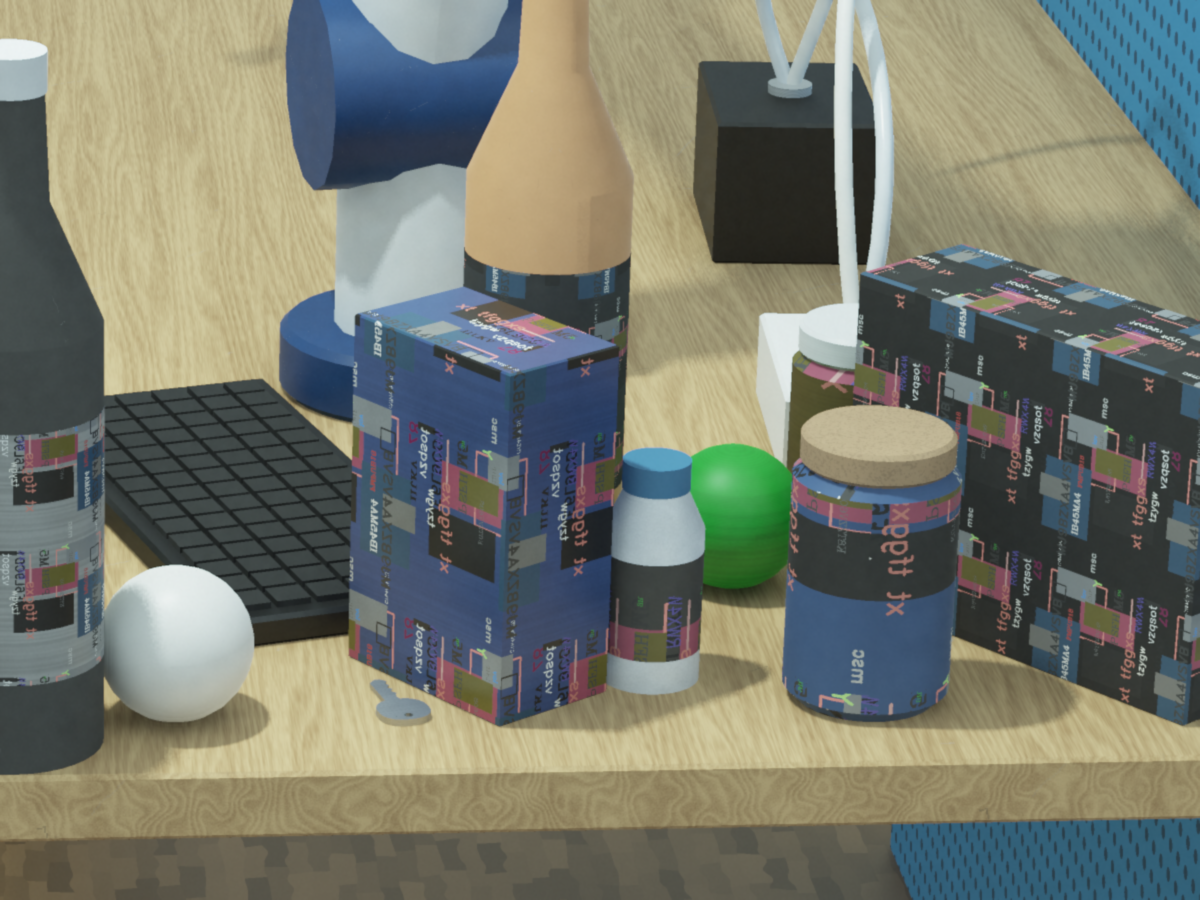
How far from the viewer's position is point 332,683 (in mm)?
2181

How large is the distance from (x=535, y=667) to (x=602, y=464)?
0.092m

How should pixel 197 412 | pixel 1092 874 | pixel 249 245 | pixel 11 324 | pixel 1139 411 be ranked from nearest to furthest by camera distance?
pixel 11 324, pixel 1139 411, pixel 197 412, pixel 249 245, pixel 1092 874

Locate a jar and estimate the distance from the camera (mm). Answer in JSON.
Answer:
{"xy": [872, 563], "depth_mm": 2130}

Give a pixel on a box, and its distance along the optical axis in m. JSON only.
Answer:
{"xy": [482, 503], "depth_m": 2.117}

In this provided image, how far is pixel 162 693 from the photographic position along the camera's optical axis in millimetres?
2103

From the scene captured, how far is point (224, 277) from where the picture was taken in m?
2.703

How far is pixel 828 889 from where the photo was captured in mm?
3782

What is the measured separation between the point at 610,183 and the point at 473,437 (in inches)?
7.27

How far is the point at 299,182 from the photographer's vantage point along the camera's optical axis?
2870 millimetres

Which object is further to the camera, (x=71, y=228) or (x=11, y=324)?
(x=71, y=228)

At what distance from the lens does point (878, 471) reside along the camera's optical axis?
2118 millimetres

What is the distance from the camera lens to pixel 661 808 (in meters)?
2.116

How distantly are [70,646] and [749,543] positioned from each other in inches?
13.77

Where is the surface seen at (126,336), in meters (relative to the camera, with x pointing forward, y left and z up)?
(2.606, 0.246, 0.059)

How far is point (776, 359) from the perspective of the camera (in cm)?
247.2

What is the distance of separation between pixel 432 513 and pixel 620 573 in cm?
8.8

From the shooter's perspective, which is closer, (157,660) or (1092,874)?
(157,660)

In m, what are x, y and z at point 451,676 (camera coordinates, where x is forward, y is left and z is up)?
(2.158, 0.064, -0.098)
